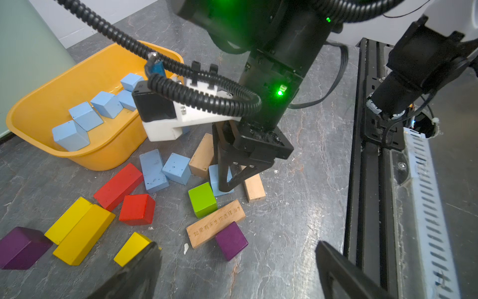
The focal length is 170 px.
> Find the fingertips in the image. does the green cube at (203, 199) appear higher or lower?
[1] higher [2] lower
[1] higher
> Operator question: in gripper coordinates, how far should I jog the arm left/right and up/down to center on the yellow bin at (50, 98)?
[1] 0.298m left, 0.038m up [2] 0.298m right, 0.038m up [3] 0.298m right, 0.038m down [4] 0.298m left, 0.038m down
[1] 0.298m left, 0.038m up
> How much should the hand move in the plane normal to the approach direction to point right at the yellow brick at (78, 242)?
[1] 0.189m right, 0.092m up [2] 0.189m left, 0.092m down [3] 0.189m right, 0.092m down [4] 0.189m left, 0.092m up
[2] 0.189m left, 0.092m down
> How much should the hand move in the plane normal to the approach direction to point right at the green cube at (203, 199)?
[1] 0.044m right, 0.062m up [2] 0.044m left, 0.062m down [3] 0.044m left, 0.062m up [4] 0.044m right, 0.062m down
[2] 0.044m left, 0.062m down
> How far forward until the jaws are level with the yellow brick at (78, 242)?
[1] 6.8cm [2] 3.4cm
[1] 6.8cm
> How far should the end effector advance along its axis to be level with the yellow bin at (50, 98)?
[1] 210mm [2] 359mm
[1] 210mm
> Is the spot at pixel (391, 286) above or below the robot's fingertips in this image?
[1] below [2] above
[1] below
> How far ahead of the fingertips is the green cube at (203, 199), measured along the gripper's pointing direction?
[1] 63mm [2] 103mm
[2] 103mm
